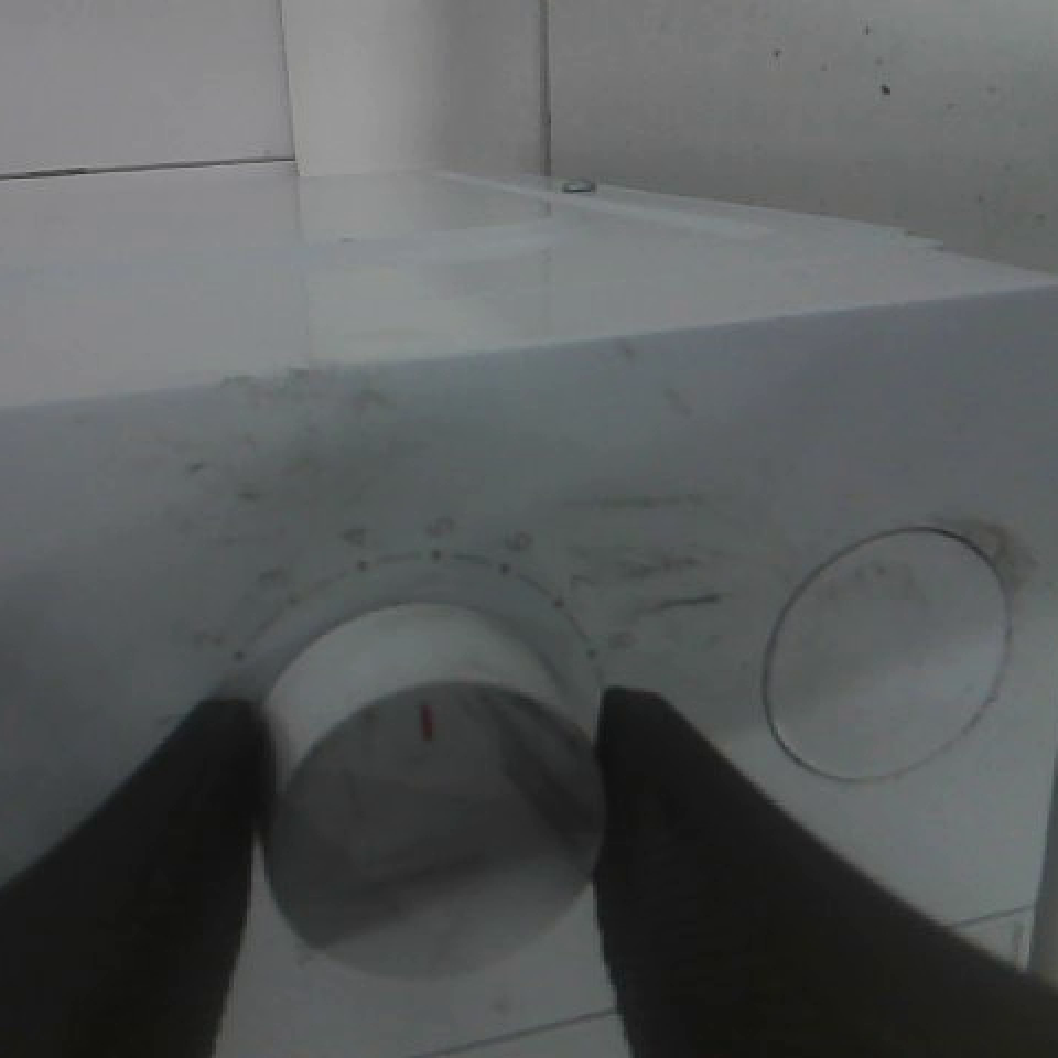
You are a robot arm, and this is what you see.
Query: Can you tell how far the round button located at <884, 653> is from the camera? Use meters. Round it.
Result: 0.14 m.
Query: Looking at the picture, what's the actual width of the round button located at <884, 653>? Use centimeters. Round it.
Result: 4 cm.
